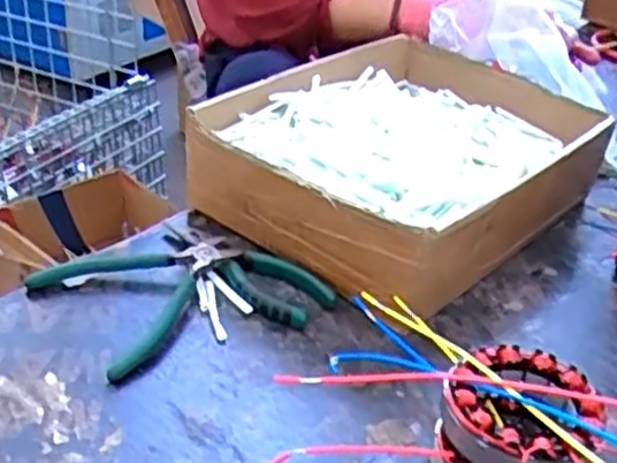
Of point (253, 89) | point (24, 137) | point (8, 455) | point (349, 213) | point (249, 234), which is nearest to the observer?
point (8, 455)

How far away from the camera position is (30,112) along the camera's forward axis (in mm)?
1646

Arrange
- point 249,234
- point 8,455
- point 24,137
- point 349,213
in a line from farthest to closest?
point 24,137 → point 249,234 → point 349,213 → point 8,455

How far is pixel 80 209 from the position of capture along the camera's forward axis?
1.205 meters

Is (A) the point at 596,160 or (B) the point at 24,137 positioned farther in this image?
(B) the point at 24,137

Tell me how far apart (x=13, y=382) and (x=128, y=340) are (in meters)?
0.077

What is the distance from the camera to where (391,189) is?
58.6 centimetres

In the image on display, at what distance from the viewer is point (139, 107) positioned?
4.652 feet

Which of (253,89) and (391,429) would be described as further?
(253,89)

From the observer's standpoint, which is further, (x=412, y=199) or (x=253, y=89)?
(x=253, y=89)

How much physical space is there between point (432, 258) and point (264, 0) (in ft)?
1.905

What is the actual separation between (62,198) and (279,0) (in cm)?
45.3

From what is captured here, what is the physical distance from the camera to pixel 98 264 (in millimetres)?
586

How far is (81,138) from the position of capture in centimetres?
133.1

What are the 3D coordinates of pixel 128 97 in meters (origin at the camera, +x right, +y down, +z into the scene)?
(-0.317, -0.236, 1.389)

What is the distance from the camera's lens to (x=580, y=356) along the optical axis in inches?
22.96

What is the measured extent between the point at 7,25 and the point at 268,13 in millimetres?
730

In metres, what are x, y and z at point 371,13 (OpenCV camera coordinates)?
(0.076, -0.264, 0.959)

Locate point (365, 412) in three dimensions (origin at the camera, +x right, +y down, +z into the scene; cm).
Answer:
(3.6, 11.5, 50.5)

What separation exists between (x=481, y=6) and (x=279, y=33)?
0.330 metres

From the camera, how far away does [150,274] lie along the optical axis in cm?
58.5

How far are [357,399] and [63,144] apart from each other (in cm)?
94.9

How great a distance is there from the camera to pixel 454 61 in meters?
0.821
